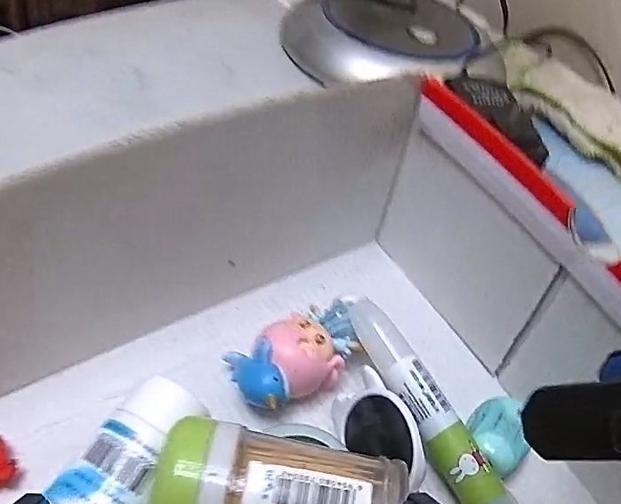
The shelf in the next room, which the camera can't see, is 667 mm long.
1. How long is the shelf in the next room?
The shelf in the next room is 667 mm long.
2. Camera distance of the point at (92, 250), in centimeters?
approx. 24.4 cm
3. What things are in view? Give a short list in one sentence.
I can see a pink and blue toy, a tube with a rabbit on it, a container of thin wooden sticks, a blue and white bottle or tube, a small white item with a dark round face, and a teal object.
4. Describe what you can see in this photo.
Several small items lie together in a white, box-like space with raised sides, including a pink and blue toy, a tube with a rabbit picture and a clear container of thin wooden sticks. Beyond the sides are a pale surface with a round silver and dark object on it, a red strip along one edge and some cloth. Dark parts, probably of the gripper, show at the edge of the view.
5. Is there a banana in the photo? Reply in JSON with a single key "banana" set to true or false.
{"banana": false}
